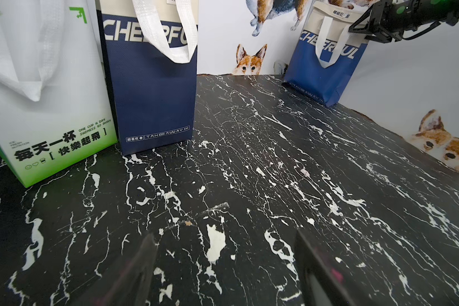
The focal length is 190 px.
Question: Scanning the photo from its right edge to its left, does the centre come after or before the white handle at pixel column 143, row 0?
Options: after | before
Answer: before

Question: To measure how far the white handle at pixel column 143, row 0 is from the gripper, holding the tape's zero end at the gripper, which way would the tape run as seen from the camera, right or left?
Options: left | right
Answer: left

